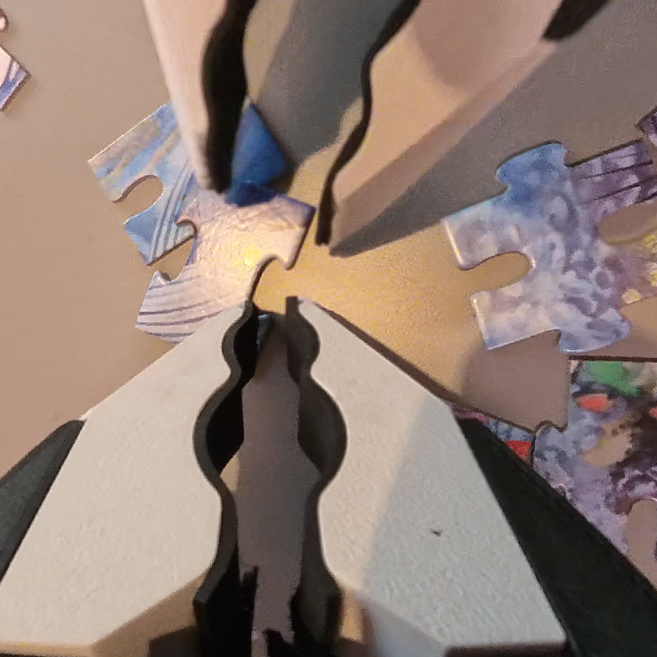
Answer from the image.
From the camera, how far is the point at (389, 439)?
approx. 0.091 m
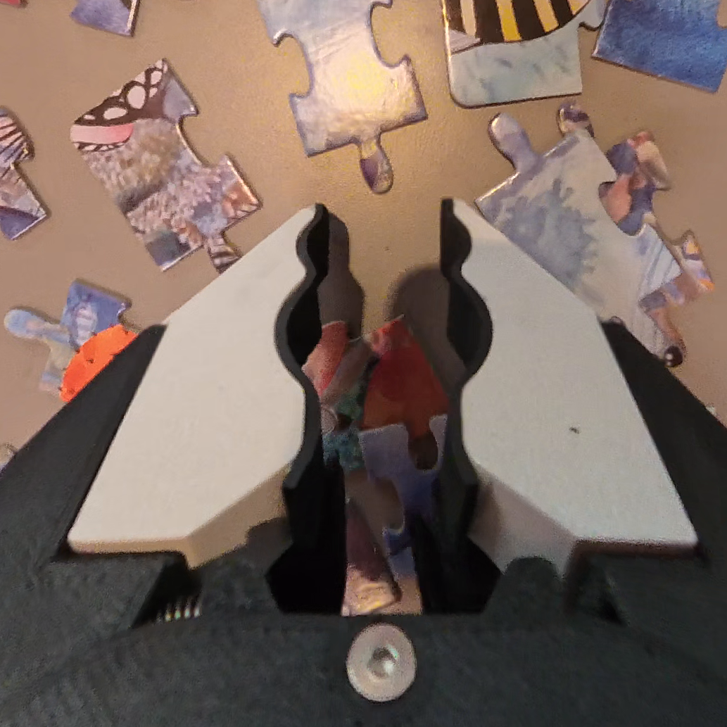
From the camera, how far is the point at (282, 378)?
approx. 0.085 m
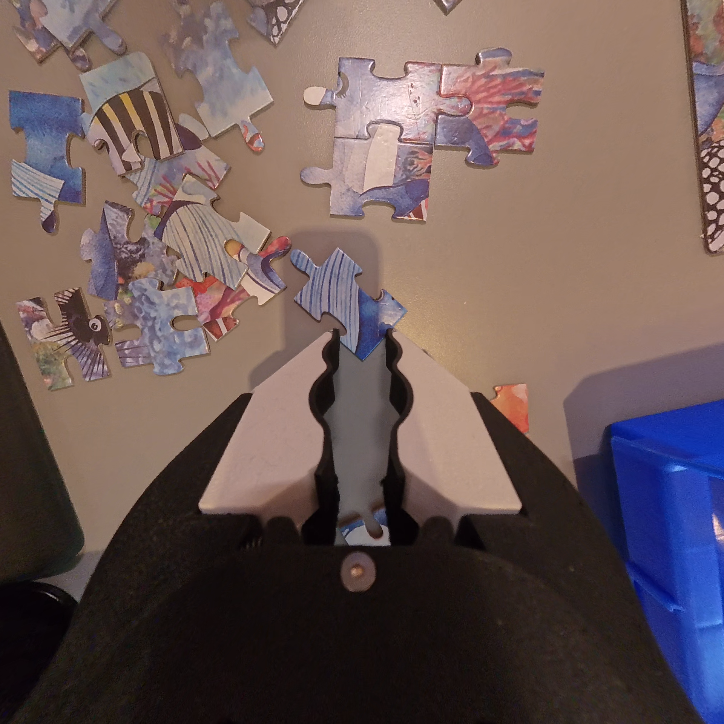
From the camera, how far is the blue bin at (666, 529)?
approx. 0.114 m
